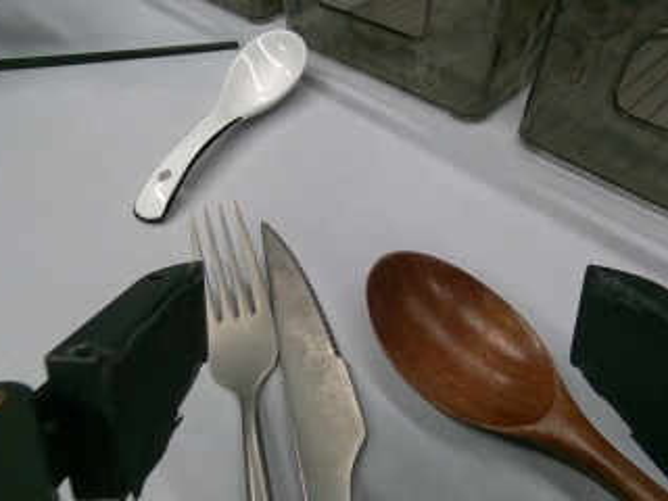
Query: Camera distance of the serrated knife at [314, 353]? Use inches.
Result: 5.8
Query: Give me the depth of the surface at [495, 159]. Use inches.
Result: 8.0
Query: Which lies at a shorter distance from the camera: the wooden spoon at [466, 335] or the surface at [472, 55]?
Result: wooden spoon at [466, 335]
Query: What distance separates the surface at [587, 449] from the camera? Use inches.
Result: 4.5
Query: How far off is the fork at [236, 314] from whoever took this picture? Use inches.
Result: 6.3
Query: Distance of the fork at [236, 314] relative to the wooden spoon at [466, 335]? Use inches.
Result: 3.0
